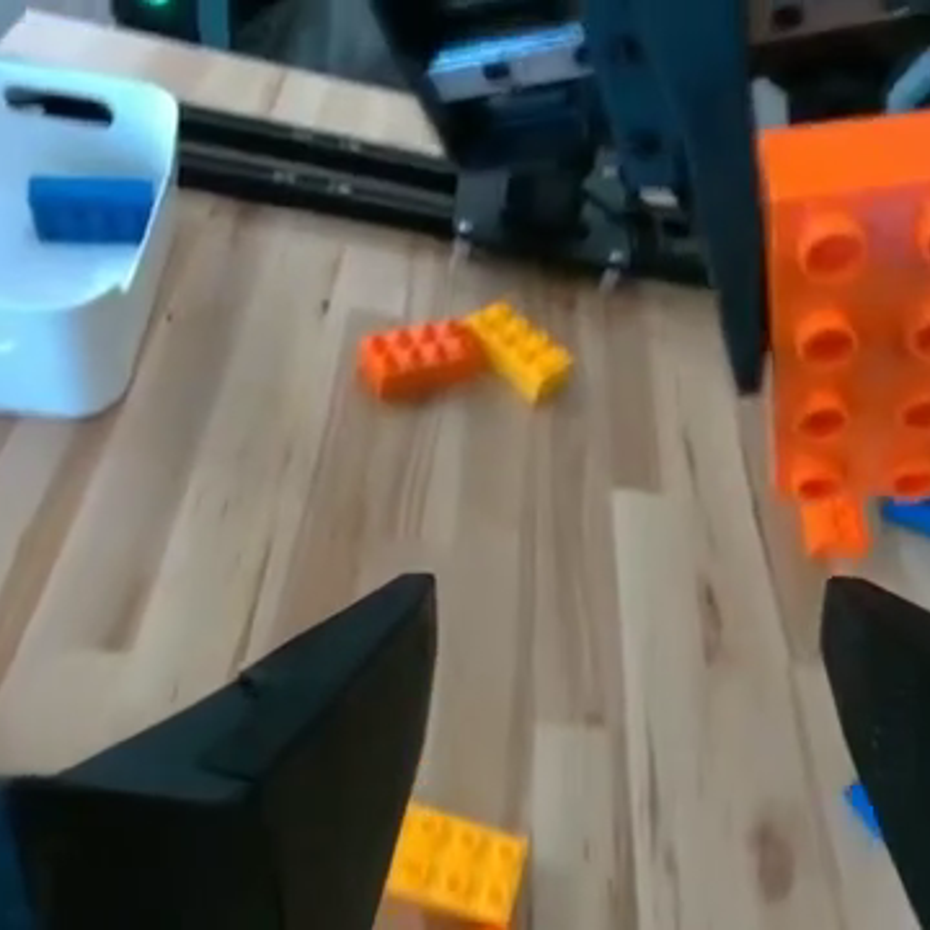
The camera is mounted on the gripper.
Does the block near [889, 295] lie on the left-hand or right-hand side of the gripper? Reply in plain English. From the hand's current position, the block near [889, 295] is to the right.
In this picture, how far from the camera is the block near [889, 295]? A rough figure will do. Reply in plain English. The distance from the camera to the block near [889, 295] is 132 millimeters.
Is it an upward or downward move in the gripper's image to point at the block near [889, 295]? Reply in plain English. In the camera picture, the jaws need to travel toward the block near [889, 295] by going up.
